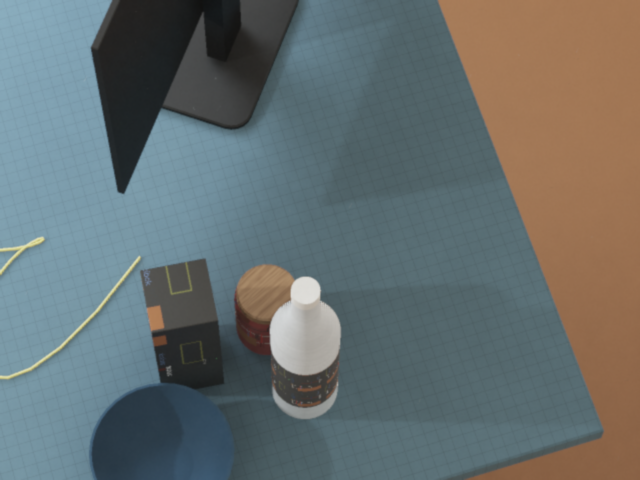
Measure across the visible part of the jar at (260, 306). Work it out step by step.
Actual span ≈ 5.0 cm
Opposite edges: (234, 297), (275, 312)
Span in pixels = sqrt((275 - 234)^2 + (312 - 297)^2) = 44 px
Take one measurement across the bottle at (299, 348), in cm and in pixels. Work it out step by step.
Actual span ≈ 7.3 cm
Opposite edges: (271, 348), (339, 348)
Span in pixels = 339 - 271 = 68 px
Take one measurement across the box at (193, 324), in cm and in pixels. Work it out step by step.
Actual span ≈ 7.1 cm
Opposite edges: (151, 332), (217, 320)
Span in pixels = sqrt((217 - 151)^2 + (332 - 320)^2) = 67 px
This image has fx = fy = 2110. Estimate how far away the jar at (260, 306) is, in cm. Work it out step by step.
Distance from the camera = focal length * actual span / span in pixels = 2110 * 5.0 / 44 = 239.8 cm
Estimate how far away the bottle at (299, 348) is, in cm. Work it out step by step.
Distance from the camera = focal length * actual span / span in pixels = 2110 * 7.3 / 68 = 226.5 cm
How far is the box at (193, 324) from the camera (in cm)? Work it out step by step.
Distance from the camera = focal length * actual span / span in pixels = 2110 * 7.1 / 67 = 223.6 cm
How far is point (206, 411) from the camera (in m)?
2.391
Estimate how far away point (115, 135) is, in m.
2.282
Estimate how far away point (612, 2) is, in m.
3.472
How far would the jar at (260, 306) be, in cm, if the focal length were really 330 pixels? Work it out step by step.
Distance from the camera = focal length * actual span / span in pixels = 330 * 5.0 / 44 = 37.5 cm
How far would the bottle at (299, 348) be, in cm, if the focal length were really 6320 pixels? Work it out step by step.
Distance from the camera = focal length * actual span / span in pixels = 6320 * 7.3 / 68 = 678.5 cm
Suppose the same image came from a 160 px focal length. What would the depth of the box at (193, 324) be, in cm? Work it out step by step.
Distance from the camera = focal length * actual span / span in pixels = 160 * 7.1 / 67 = 17.0 cm
